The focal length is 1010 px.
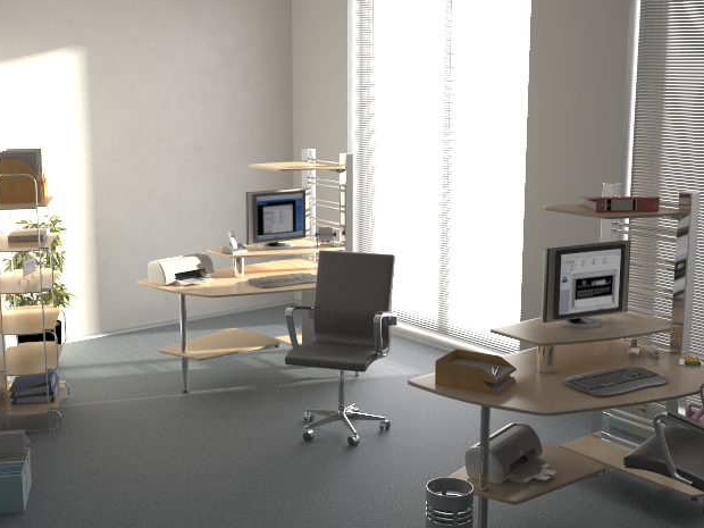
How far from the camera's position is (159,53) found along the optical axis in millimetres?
8184

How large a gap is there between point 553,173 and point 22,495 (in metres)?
3.92

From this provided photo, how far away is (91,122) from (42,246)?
87.4 inches

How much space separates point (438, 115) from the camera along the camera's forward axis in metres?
7.70

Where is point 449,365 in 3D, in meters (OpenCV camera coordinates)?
(0.45, 0.46, 4.63)

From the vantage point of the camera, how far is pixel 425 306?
26.5ft

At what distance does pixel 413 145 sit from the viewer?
26.7 ft

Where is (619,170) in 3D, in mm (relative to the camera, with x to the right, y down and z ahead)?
(1687, -588, 6375)

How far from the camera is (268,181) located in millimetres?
9040

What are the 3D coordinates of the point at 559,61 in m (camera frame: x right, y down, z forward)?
(1.36, -1.33, 6.64)

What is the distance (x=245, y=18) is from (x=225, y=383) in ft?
11.0

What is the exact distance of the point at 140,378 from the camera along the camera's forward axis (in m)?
7.13

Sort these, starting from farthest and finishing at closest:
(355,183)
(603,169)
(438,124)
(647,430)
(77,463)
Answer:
(355,183) → (438,124) → (603,169) → (647,430) → (77,463)

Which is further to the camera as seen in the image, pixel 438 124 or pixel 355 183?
pixel 355 183

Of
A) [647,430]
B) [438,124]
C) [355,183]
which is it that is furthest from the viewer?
[355,183]

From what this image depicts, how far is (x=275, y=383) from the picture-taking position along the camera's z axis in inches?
277

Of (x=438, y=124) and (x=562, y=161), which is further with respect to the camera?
(x=438, y=124)

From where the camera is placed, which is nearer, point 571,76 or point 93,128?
point 571,76

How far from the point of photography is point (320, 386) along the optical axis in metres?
6.97

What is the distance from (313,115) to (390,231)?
127 cm

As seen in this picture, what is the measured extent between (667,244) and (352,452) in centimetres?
233

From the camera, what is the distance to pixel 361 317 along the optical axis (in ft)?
20.2

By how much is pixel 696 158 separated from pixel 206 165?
4212mm
